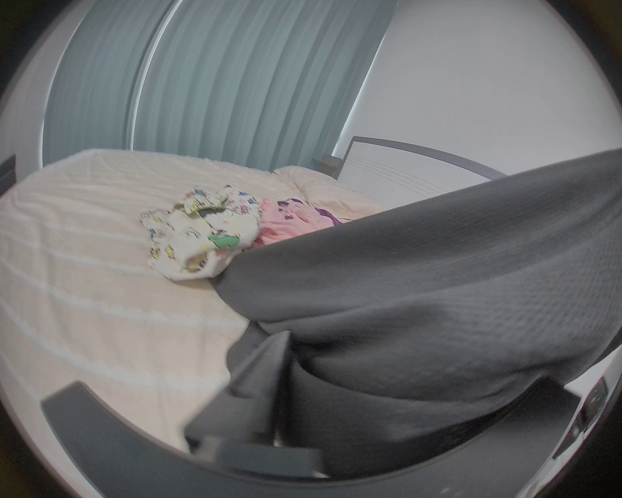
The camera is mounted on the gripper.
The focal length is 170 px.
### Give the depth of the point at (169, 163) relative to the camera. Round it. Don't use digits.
Sixty-four centimetres

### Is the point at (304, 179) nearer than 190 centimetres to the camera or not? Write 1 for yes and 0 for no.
1

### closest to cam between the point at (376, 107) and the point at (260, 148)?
The point at (376, 107)

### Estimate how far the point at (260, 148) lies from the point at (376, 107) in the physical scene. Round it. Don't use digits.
Ninety-seven centimetres

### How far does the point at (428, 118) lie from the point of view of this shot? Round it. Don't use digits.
Fifty-nine centimetres

